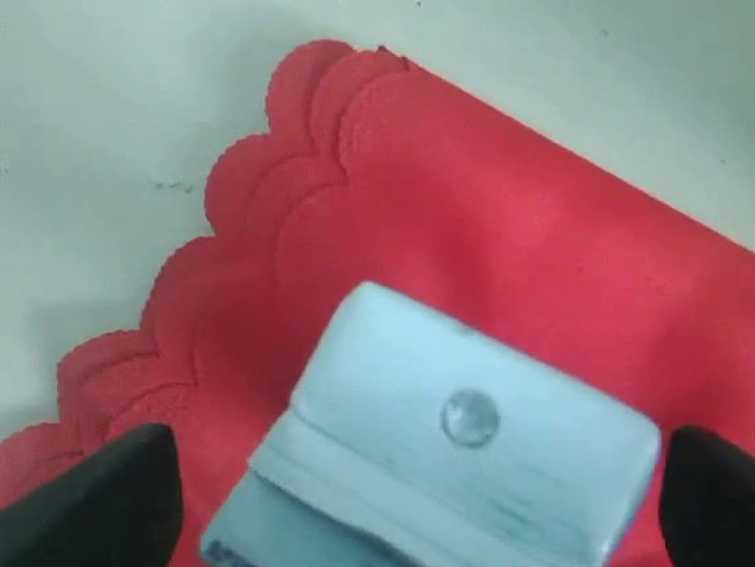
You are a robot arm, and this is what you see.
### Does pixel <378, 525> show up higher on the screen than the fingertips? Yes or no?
no

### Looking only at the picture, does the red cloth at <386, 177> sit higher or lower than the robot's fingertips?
higher

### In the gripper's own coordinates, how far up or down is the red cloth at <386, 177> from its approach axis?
0.037 m up

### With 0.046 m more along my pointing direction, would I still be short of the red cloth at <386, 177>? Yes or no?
yes

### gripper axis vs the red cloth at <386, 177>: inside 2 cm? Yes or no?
no

